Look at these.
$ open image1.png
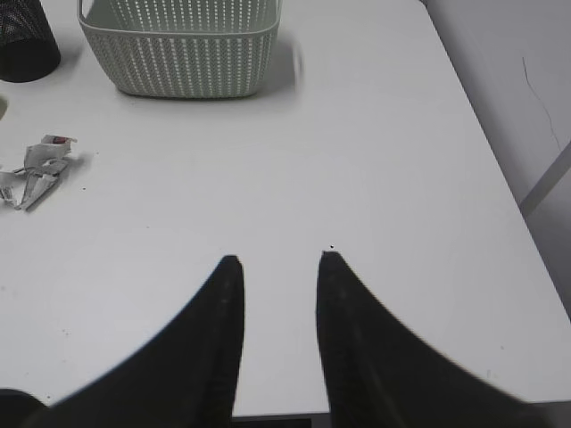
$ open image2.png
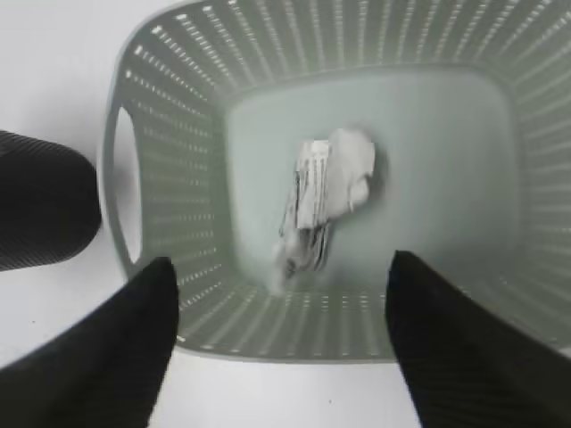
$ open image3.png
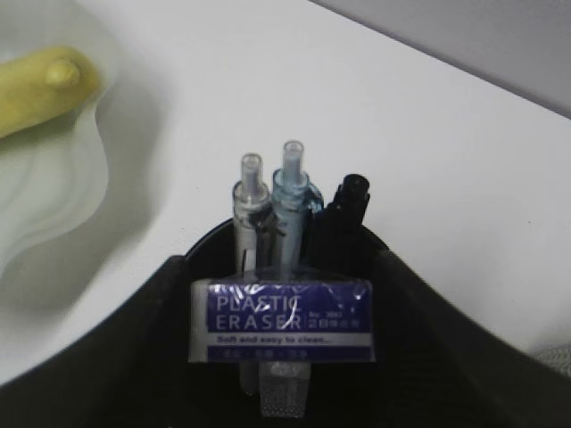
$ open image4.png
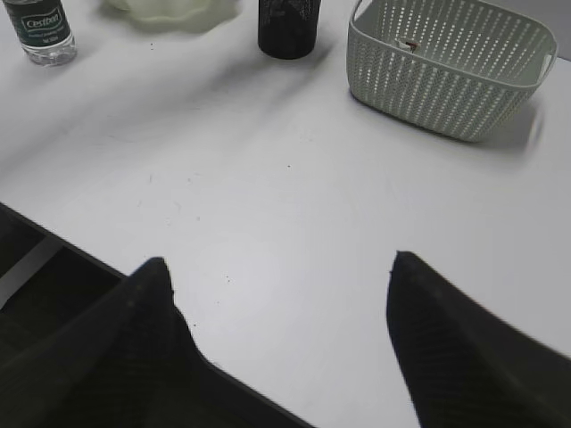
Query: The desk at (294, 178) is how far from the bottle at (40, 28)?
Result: around 13.1 inches
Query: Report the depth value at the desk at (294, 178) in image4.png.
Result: around 17.3 inches
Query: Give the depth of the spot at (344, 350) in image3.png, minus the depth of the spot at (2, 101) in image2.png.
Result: -6.9 inches
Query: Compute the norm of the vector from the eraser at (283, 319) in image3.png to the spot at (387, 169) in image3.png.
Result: around 6.2 inches
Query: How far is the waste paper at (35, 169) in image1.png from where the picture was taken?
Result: around 16.0 inches
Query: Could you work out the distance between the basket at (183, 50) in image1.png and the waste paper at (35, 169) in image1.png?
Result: around 7.1 inches
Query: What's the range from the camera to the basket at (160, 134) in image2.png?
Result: around 8.2 inches
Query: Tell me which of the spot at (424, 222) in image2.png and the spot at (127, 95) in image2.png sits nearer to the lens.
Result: the spot at (127, 95) in image2.png
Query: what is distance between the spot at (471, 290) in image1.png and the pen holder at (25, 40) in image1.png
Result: around 20.4 inches
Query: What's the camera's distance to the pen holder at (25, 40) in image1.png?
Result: around 19.0 inches
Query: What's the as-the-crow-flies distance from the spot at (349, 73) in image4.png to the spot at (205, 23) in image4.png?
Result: around 9.0 inches
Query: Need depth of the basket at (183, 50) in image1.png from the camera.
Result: around 17.3 inches
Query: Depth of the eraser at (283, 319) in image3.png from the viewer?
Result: around 4.2 inches
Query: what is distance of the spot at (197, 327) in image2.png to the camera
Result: around 7.8 inches
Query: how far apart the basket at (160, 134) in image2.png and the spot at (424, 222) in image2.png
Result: around 5.8 inches
